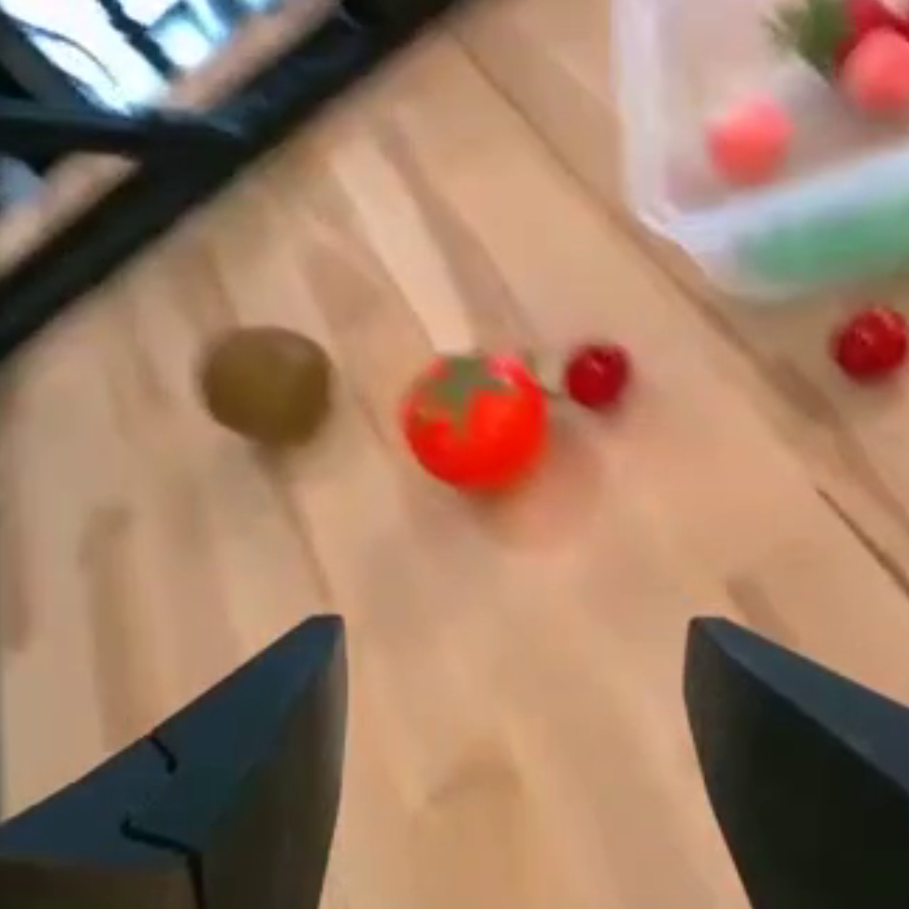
Which would a vertical shutter slit moving right-to-left across the frame expose last, the red tomato at (472, 408) or the brown kiwi?
[a] the red tomato
[b] the brown kiwi
Answer:
b
Of the left or right border of the picture, which does the brown kiwi sit away from?
[a] right
[b] left
Answer:
a
After turning this image a quarter turn clockwise, is the red cherry at (871, 346) below or above the red tomato at (472, 408)?
[a] below
[b] above
Answer:
a
Drag the red cherry at (871, 346) horizontally toward the nearest side edge of the frame. Which of its sides is at the back, left or right?
[a] right
[b] left
Answer:
b
